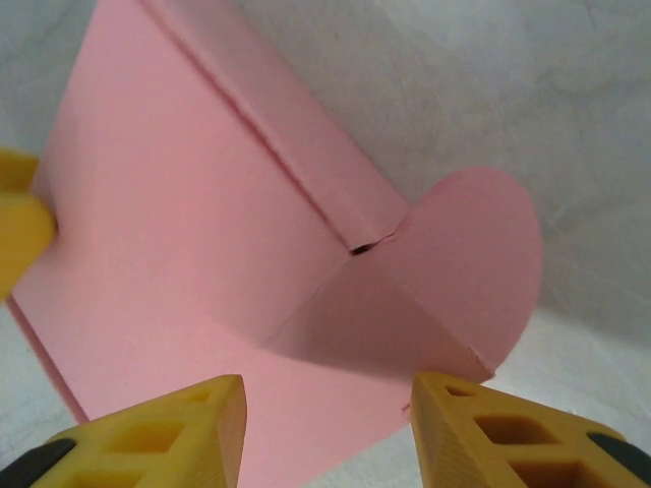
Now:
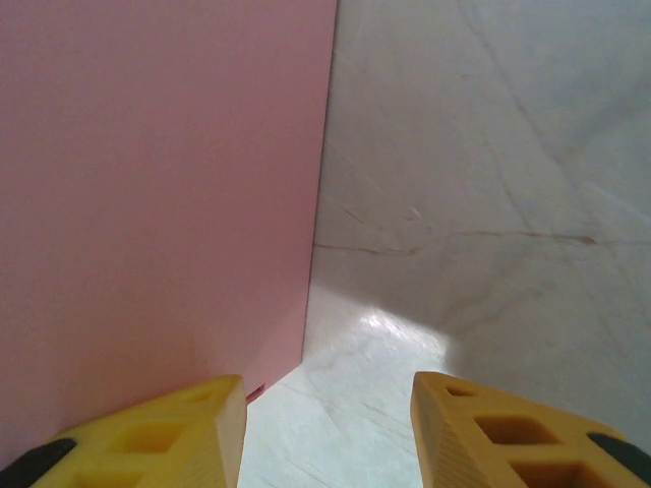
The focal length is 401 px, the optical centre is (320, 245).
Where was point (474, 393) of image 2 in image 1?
on the gripper
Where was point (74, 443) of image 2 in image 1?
on the gripper
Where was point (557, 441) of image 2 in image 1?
on the gripper
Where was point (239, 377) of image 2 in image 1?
on the gripper
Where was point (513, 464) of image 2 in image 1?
on the gripper
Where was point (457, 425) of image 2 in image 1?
on the gripper
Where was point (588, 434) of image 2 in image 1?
on the gripper
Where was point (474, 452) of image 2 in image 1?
on the gripper
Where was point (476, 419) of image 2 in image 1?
on the gripper
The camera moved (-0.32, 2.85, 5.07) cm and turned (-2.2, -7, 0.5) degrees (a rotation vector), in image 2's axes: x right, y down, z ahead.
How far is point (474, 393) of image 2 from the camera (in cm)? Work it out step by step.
Match in image 1: it moves with the camera, so can't triangulate
Depth ≈ 7.7 cm
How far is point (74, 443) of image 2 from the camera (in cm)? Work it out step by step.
Match in image 1: it moves with the camera, so can't triangulate
Depth ≈ 6.3 cm
